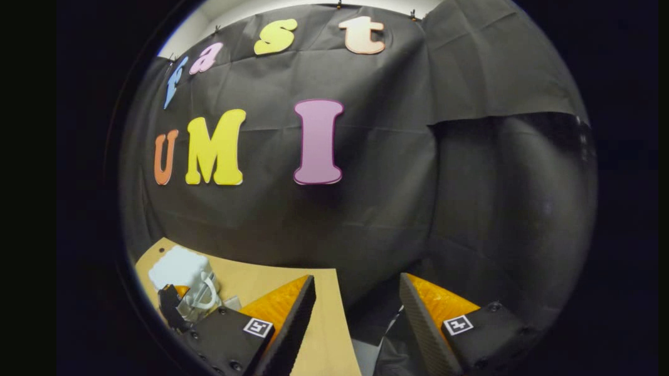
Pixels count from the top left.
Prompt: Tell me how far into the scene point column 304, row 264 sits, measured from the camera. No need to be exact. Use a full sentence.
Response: The estimated depth of point column 304, row 264 from the camera is 81 cm.

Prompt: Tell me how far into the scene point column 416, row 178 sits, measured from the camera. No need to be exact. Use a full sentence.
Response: The estimated depth of point column 416, row 178 from the camera is 81 cm.

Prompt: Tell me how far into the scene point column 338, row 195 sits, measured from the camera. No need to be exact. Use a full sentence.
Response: The estimated depth of point column 338, row 195 from the camera is 79 cm.

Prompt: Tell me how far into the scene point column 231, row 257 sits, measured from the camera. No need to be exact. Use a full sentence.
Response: The estimated depth of point column 231, row 257 from the camera is 77 cm.

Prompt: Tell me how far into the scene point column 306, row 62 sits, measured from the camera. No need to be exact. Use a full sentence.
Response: The estimated depth of point column 306, row 62 from the camera is 71 cm.

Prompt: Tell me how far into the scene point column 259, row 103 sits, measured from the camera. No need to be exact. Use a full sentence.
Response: The estimated depth of point column 259, row 103 from the camera is 72 cm.

